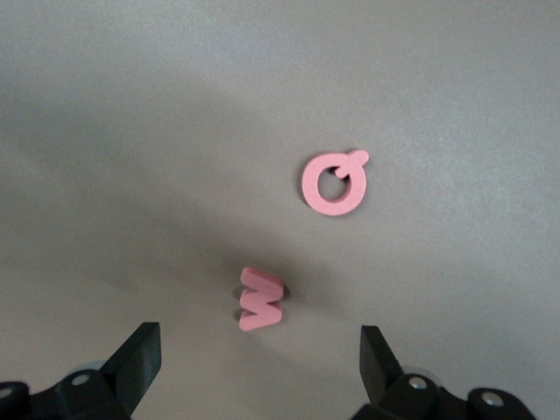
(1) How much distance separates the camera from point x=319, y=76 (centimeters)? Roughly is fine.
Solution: 17 centimeters
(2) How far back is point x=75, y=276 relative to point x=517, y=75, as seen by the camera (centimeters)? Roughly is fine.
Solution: 3 centimeters
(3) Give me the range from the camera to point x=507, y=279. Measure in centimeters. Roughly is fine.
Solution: 19 centimeters
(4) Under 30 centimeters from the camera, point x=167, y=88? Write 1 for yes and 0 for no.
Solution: 1
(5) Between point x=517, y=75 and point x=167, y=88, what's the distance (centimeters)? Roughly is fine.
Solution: 17 centimeters
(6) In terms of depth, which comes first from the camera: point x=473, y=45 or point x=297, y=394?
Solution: Point x=473, y=45
